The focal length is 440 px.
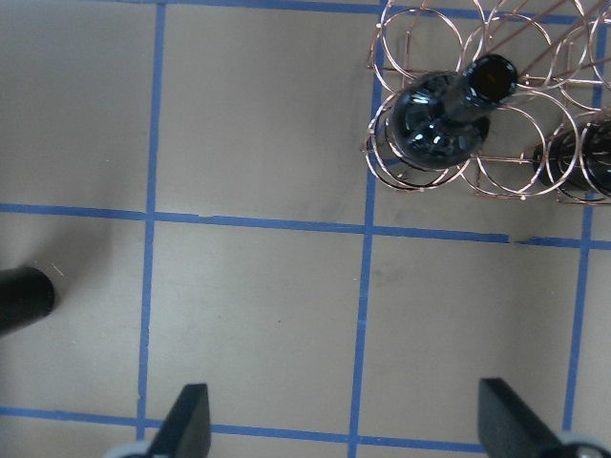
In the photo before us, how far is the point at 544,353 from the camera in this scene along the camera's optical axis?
0.490 meters

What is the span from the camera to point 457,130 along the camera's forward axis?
30.0 centimetres

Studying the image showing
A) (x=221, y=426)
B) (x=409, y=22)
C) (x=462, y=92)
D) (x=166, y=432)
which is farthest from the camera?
(x=221, y=426)

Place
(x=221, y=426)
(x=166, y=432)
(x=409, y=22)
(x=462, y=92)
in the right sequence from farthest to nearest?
1. (x=221, y=426)
2. (x=409, y=22)
3. (x=462, y=92)
4. (x=166, y=432)

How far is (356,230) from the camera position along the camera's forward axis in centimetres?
48.9

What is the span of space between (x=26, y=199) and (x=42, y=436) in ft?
0.911

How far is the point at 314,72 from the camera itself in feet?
1.579

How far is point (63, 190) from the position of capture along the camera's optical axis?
1.631ft

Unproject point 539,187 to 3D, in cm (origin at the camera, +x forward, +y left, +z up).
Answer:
(48.1, -24.9, 4.2)

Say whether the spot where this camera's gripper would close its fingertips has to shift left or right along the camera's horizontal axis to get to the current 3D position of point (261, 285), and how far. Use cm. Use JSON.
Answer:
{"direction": "left", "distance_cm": 6.7}

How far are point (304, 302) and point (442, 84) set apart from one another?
0.285m

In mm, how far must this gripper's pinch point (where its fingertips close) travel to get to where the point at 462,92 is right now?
170

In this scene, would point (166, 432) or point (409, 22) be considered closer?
point (166, 432)

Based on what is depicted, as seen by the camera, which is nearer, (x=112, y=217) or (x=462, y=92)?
(x=462, y=92)

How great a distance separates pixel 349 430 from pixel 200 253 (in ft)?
0.866

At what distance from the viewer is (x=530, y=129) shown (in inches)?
18.81

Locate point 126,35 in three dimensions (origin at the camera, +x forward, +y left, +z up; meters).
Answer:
(0.485, 0.204, 0.210)

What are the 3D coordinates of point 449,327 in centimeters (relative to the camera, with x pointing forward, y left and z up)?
(49.2, -15.4, -11.3)

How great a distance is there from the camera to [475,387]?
0.495 metres

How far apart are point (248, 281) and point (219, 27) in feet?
0.927

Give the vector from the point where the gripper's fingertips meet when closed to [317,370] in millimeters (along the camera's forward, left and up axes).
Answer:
(340, 4, -104)

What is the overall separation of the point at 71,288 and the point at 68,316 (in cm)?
3.2

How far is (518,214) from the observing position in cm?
48.3

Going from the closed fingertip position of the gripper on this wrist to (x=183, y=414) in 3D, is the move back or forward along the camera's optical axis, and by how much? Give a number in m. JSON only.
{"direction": "back", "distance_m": 0.036}

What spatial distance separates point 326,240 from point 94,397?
1.068 feet

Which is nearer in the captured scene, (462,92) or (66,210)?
(462,92)

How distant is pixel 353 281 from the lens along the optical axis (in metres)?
0.492
